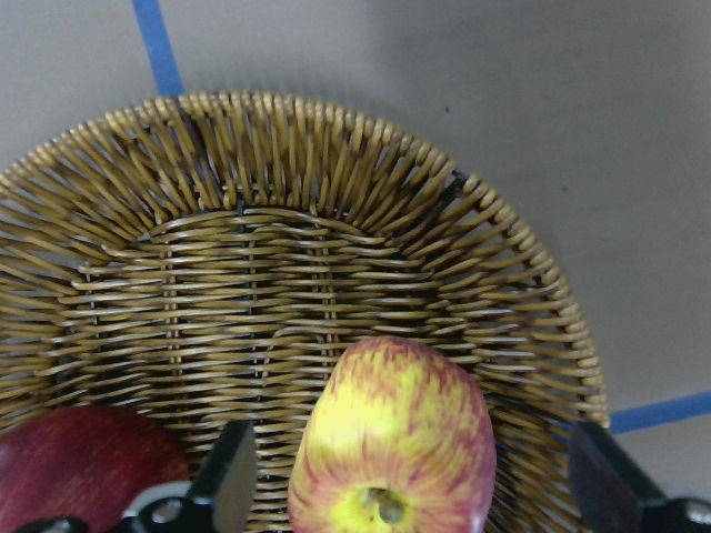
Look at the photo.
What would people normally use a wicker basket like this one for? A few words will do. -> Holding or carrying things
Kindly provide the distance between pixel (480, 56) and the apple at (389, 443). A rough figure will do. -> 0.15 m
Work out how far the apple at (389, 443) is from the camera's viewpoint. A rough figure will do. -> 0.14 m
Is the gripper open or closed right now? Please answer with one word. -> Open
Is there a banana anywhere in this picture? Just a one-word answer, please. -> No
